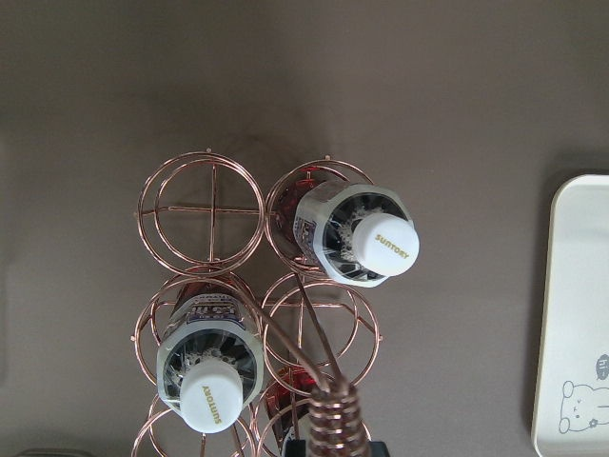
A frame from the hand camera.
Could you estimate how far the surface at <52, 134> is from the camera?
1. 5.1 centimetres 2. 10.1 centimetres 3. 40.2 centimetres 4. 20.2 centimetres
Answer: 3
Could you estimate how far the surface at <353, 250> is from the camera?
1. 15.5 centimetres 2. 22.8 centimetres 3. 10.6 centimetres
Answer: 2
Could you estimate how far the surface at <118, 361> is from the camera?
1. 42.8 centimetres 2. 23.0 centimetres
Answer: 1
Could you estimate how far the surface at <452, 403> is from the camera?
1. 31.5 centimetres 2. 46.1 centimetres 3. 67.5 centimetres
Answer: 2
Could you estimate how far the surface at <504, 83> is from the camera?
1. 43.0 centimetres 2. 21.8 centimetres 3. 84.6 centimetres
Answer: 1
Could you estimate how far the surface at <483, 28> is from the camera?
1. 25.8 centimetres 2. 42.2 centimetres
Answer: 2
